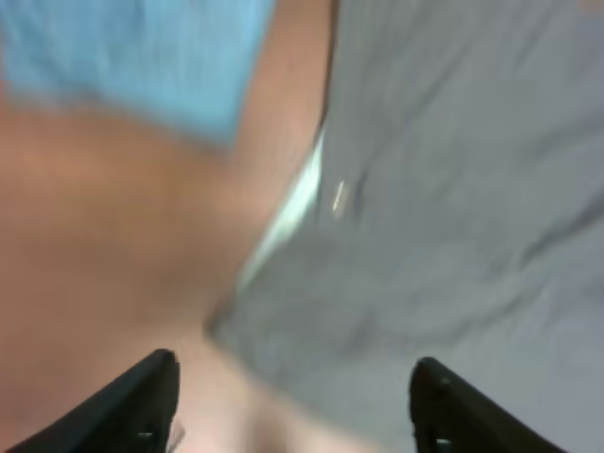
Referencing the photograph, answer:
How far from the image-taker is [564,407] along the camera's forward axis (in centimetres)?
46.7

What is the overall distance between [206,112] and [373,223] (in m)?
0.21

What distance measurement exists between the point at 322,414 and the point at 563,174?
1.259 ft

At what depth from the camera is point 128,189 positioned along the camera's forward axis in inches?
16.60

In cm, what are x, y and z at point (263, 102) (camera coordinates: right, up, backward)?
(-4.1, 13.2, -43.6)

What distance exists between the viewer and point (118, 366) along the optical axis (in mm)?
419

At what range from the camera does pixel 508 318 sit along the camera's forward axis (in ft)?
1.51

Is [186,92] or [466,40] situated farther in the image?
[466,40]

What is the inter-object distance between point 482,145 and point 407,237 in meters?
0.14

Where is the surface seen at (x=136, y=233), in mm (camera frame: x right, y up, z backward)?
(-172, -7, -422)

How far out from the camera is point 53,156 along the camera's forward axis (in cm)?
41.4

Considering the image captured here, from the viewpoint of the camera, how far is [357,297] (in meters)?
0.44

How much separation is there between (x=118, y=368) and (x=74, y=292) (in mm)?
90

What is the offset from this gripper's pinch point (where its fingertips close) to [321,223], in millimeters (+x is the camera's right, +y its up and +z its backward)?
(23, 37, -346)

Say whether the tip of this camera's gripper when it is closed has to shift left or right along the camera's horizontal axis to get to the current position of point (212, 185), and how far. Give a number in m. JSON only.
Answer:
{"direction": "left", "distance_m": 0.093}

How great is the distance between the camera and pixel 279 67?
43.8cm

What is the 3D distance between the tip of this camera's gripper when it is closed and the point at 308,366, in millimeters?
363

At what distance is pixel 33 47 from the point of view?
0.38 m

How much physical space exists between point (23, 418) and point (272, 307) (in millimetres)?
278

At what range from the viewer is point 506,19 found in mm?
464

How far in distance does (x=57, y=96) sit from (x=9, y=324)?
0.24 metres

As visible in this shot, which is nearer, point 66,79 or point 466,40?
point 66,79

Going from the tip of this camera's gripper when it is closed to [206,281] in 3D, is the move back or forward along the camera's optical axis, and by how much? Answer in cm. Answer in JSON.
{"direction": "forward", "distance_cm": 33.4}

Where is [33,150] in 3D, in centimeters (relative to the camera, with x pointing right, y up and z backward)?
(-27.5, 7.8, -41.2)
